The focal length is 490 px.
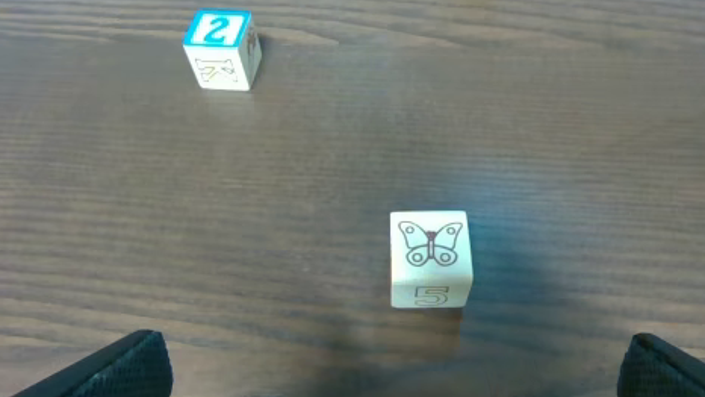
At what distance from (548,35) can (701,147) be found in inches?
4.24

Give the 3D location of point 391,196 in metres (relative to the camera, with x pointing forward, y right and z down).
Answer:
(0.234, 0.019, -0.001)

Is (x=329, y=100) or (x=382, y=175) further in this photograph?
(x=329, y=100)

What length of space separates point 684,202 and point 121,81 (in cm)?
30.5

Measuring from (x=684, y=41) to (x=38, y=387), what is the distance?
0.343 meters

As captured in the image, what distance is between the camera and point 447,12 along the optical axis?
30.5 cm

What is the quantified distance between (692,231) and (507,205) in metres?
0.085

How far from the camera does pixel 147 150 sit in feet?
0.851

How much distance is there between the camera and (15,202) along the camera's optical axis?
0.248 m

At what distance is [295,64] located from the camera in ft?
0.943

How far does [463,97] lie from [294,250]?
125 mm

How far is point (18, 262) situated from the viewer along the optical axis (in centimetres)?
23.0

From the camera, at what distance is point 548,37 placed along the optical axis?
0.944 ft

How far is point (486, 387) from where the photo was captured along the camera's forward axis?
0.185 m

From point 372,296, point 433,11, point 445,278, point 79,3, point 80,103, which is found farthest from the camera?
point 79,3

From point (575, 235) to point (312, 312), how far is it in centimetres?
12.2

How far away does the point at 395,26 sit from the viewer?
0.301 meters

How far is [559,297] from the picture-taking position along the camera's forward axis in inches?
7.94

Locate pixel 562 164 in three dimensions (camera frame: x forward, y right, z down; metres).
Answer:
(0.237, 0.105, -0.017)

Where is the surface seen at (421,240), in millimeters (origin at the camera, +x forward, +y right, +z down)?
(184, 26, 15)

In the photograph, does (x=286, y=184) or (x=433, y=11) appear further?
(x=433, y=11)

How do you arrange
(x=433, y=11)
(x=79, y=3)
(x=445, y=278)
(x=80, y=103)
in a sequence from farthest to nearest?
1. (x=79, y=3)
2. (x=433, y=11)
3. (x=80, y=103)
4. (x=445, y=278)

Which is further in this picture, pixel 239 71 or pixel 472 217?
pixel 239 71
